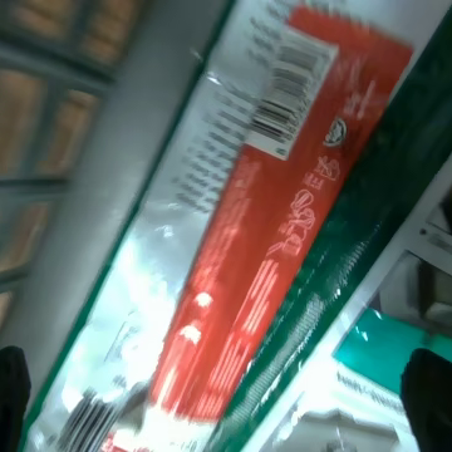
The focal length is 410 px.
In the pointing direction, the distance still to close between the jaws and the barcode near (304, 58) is 0.06 m.
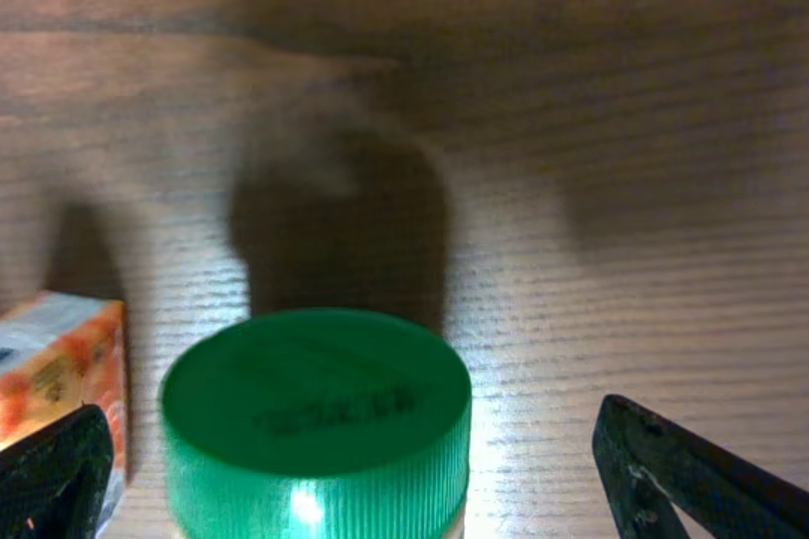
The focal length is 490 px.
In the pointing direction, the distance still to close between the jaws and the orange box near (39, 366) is 0.02 m.
